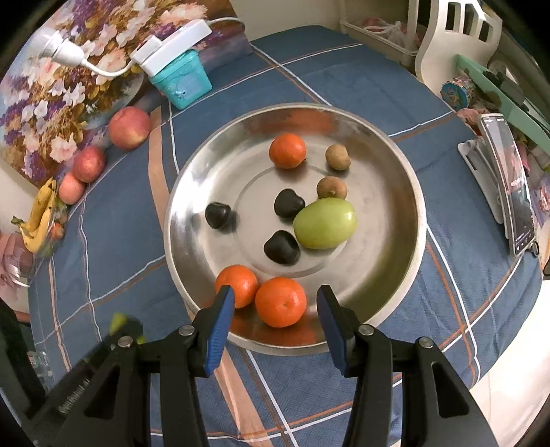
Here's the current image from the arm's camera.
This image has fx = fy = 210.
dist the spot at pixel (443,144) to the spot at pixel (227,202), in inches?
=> 10.6
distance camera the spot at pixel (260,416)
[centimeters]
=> 14.8
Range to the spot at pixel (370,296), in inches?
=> 6.0
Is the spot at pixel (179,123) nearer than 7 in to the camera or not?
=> no
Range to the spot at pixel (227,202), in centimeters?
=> 21.4
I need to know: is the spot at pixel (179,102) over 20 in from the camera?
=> no
